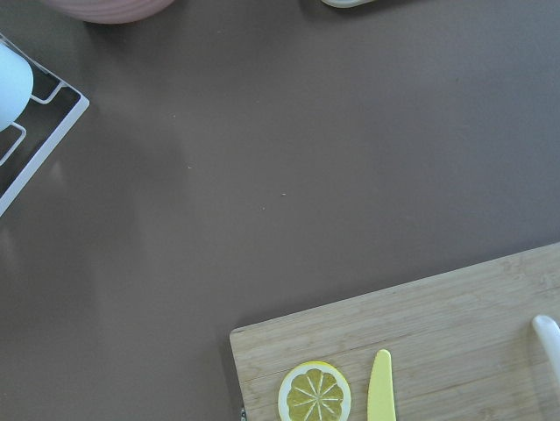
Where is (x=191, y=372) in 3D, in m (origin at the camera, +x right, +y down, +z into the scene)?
(-0.075, 0.137, 0.344)

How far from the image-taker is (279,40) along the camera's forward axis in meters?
0.399

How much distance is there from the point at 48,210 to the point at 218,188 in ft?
0.512

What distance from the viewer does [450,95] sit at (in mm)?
386

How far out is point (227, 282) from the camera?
0.357m

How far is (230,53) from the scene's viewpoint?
397 mm

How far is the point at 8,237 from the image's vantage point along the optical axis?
1.206 feet

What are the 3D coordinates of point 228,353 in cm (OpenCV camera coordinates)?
(-4.4, 12.1, 34.6)

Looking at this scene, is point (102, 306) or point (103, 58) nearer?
point (102, 306)

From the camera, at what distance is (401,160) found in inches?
14.75

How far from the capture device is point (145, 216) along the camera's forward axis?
369 millimetres

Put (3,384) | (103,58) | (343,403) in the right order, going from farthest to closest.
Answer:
1. (103,58)
2. (3,384)
3. (343,403)

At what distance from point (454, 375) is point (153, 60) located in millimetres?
389

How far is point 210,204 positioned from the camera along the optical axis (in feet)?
1.215

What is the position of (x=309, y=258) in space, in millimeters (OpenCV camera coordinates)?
(26, 42, 360)

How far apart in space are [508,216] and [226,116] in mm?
273

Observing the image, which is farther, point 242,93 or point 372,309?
point 242,93

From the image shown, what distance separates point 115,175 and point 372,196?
23.7 cm

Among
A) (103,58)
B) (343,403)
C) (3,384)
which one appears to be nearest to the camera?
(343,403)

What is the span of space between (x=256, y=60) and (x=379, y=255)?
21.8 cm

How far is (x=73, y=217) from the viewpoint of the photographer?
1.214 feet

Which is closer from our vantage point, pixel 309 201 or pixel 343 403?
pixel 343 403

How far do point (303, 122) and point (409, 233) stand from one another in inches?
5.54
